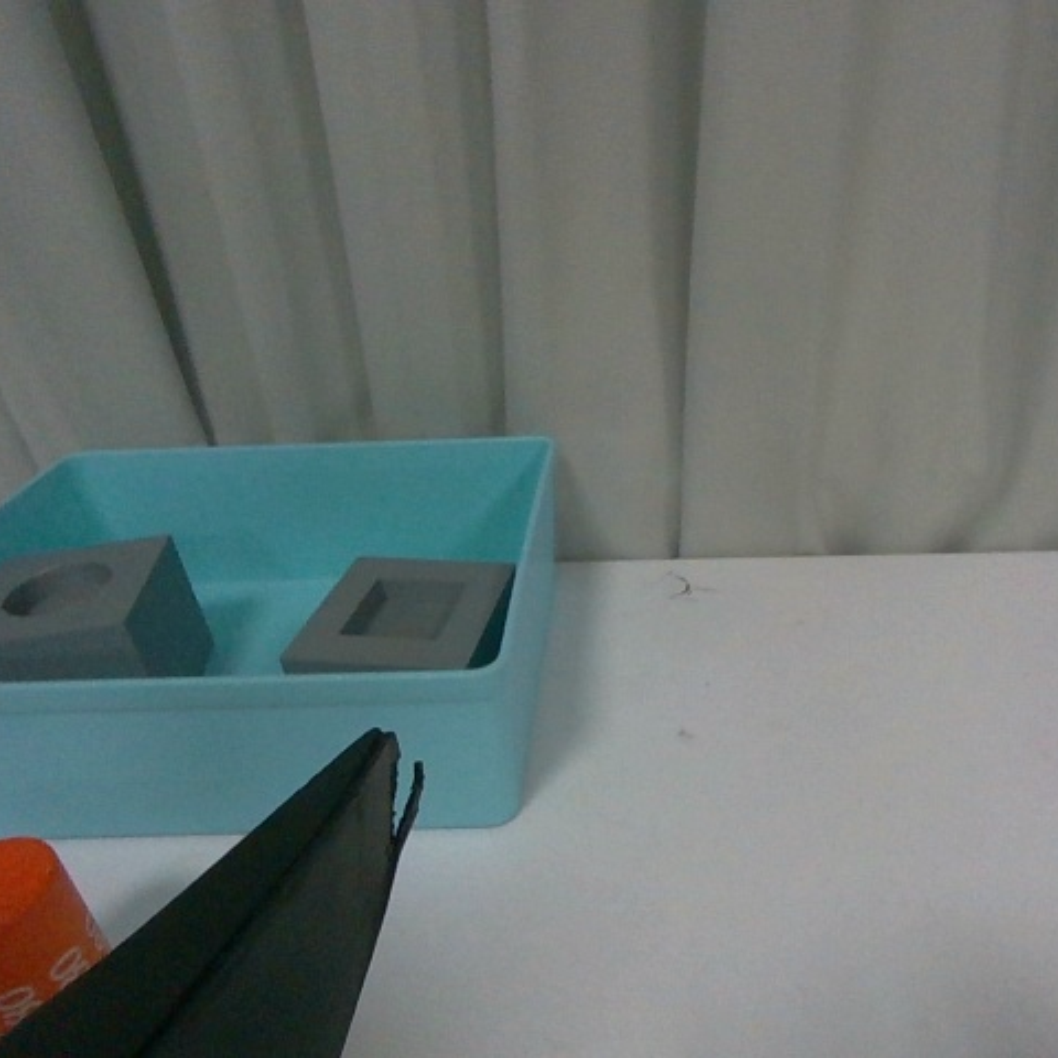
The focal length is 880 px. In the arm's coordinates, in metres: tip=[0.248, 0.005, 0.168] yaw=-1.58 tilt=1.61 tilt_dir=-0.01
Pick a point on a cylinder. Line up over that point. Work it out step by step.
Cylinder: pixel (18, 937)
Spot straight below the gripper: below the picture
Error right in the picture ~ -0.227 m
Error up in the picture ~ 0.120 m
Picture right, in the arm's axes = (cos(yaw), sin(yaw)) = (cos(-1.58), sin(-1.58)) = (-0.009, -1.000)
Picture up, in the arm's axes = (-sin(yaw), cos(yaw)) = (1.000, -0.009)
Move = error right * picture right + error up * picture up = -0.227 * (-0.009, -1.000) + 0.120 * (1.000, -0.009) = (0.122, 0.226) m
Target = tip + move = (0.248, 0.005) + (0.122, 0.226) = (0.370, 0.231) m
Length of the move = sqrt(0.122**2 + 0.226**2) = 0.257 m
Already lined up (within 0.02 m)? 0.257 >= 0.02, so no
